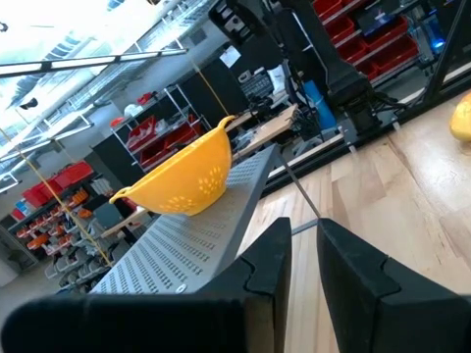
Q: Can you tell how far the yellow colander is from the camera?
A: Maybe 0.360 m.
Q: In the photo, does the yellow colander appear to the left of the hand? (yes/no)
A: Yes.
